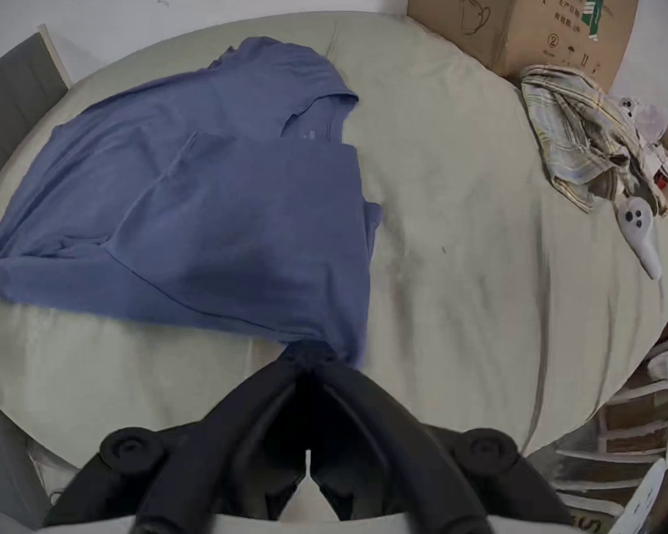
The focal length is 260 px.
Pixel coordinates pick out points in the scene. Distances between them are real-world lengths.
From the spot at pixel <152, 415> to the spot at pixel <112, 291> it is 10.4 cm.
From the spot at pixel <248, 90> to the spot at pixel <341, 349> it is 35.8 cm.
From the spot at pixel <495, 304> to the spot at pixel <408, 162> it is 15.4 cm.
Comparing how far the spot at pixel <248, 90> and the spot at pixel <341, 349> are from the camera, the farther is the spot at pixel <248, 90>.
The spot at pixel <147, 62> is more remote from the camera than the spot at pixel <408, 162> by 19.8 cm.
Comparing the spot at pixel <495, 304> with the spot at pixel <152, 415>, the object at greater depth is the spot at pixel <495, 304>.
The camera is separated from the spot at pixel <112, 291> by 15.7 cm.
